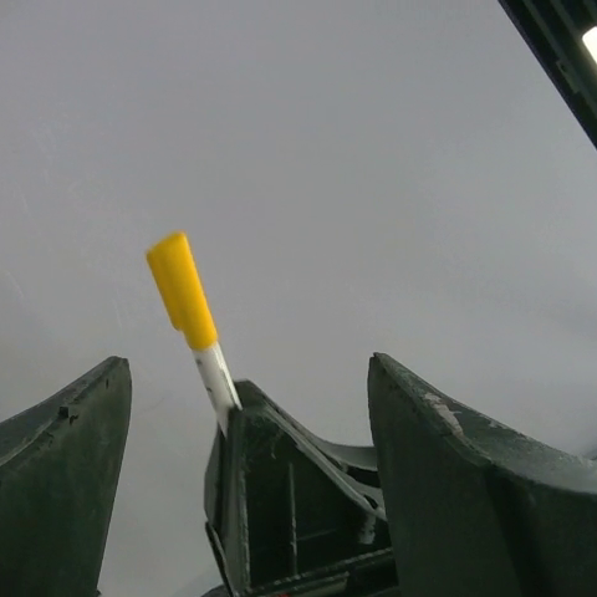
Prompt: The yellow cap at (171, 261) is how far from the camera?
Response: 16.5 cm.

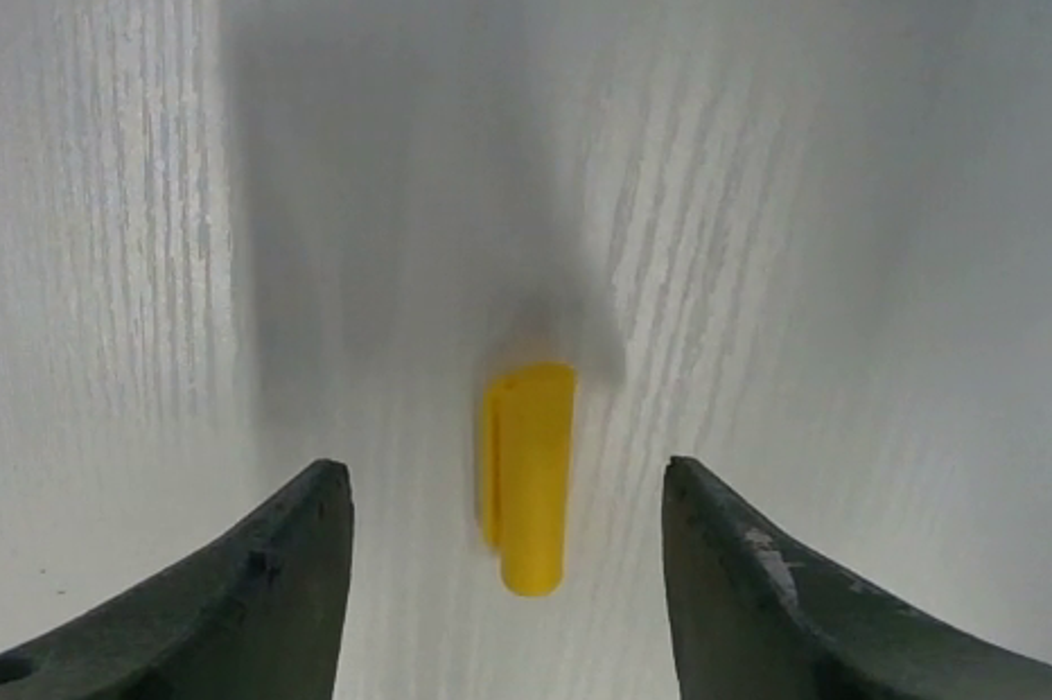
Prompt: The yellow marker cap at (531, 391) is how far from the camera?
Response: 15.7 cm.

